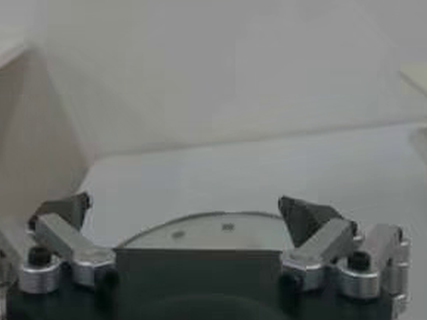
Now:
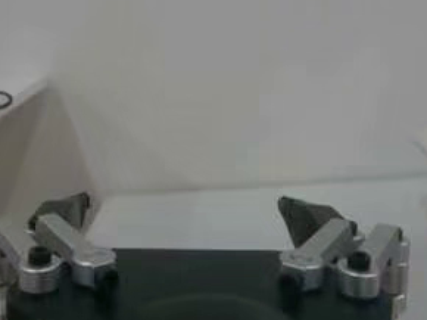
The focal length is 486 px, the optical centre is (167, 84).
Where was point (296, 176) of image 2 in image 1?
[284, 127]
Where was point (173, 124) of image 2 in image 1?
[158, 82]
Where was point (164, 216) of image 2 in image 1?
[153, 173]
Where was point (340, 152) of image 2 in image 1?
[327, 102]
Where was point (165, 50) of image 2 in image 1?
[148, 6]
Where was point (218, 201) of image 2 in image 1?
[207, 156]
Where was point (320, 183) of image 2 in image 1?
[308, 134]
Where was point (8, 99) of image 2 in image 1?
out of view
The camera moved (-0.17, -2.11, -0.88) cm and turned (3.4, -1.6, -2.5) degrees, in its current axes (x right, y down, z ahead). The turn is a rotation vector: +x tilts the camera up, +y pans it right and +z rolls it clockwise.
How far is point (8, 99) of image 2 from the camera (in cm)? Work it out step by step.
In image 1: out of view, so can't triangulate
Estimated depth ≈ 59.2 cm
